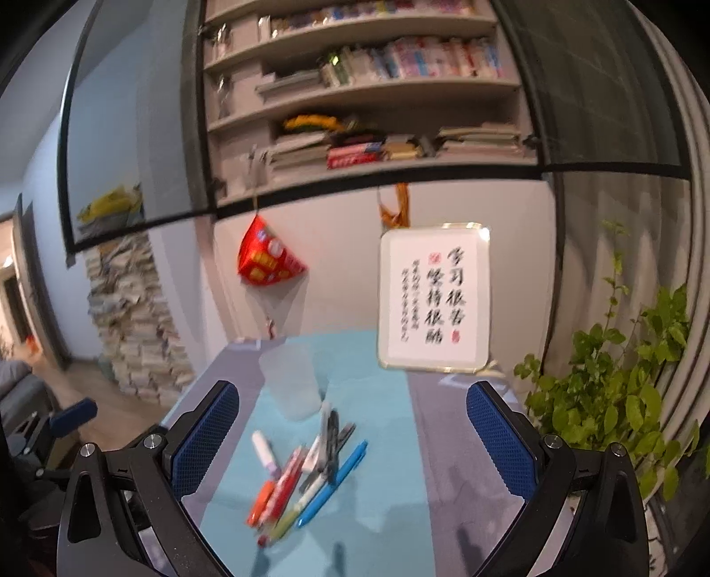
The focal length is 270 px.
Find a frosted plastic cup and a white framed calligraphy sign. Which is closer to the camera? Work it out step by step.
Frosted plastic cup: pixel (287, 365), depth: about 35.7 cm
White framed calligraphy sign: pixel (435, 273), depth: about 44.0 cm
Depths: 35.7 < 44.0
Answer: frosted plastic cup
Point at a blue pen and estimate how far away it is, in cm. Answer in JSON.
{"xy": [358, 453], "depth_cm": 29.6}
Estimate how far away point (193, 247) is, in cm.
72.8
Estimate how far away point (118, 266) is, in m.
0.901
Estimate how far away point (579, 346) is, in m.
0.394
